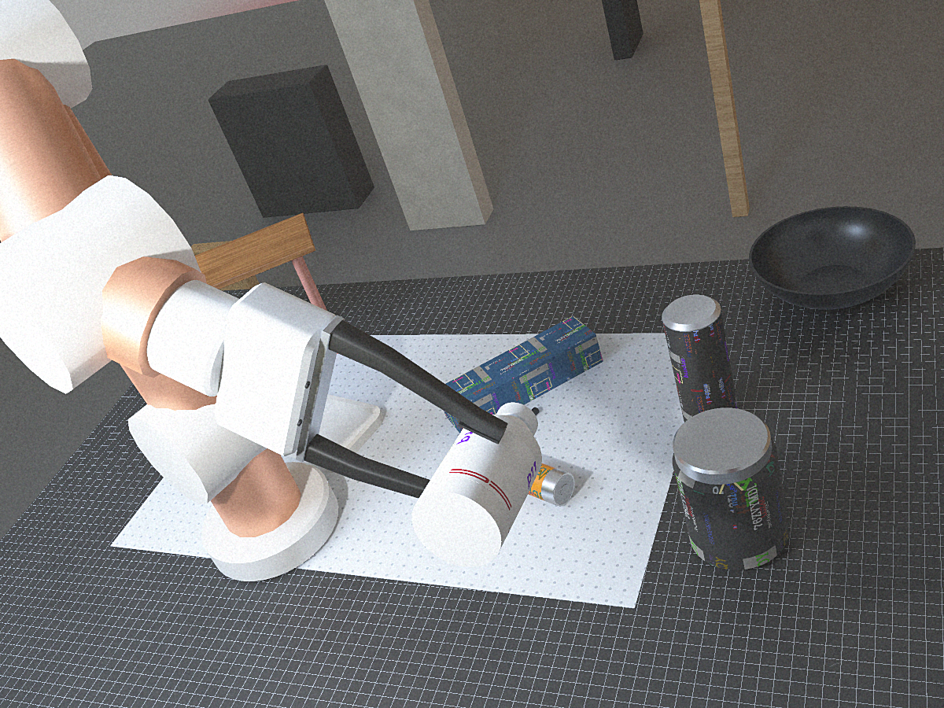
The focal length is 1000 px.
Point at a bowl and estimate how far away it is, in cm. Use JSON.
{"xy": [832, 256], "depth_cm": 112.0}
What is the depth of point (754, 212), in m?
2.718
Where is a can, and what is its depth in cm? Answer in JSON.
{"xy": [698, 355], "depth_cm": 90.0}
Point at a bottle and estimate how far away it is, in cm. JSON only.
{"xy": [479, 491], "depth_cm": 59.2}
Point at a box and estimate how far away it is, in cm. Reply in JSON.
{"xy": [530, 368], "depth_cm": 105.9}
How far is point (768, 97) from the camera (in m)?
3.226
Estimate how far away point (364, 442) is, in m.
1.104
